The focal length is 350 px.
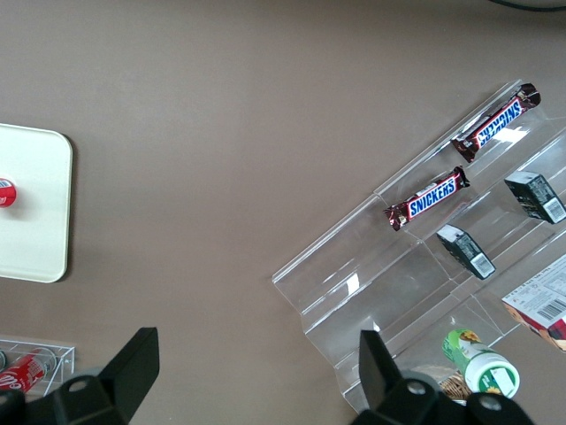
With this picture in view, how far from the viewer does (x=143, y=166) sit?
59.4 centimetres

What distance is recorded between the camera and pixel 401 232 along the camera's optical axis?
23.22 inches

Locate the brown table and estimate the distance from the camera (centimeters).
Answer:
(221,133), 58.4 centimeters

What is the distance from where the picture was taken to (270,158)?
23.20 inches

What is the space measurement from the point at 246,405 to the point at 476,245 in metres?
0.485

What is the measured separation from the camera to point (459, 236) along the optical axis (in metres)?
0.469

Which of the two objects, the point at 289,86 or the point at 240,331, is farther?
the point at 240,331

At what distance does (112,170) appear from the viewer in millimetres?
596

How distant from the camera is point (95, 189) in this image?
601 mm

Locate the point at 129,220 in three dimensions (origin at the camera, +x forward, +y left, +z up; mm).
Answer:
(606, 273, -19)

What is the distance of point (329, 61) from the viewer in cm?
56.6

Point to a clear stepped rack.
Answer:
(380, 274)

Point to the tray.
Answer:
(31,212)

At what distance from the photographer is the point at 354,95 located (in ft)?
1.884

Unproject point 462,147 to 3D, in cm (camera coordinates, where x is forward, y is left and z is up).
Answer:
(53.0, -26.2, 9.4)

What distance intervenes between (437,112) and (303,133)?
221 mm

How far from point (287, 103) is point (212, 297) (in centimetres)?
36.0

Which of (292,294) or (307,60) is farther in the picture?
(292,294)

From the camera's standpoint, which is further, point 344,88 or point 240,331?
point 240,331

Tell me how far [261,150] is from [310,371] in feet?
1.329
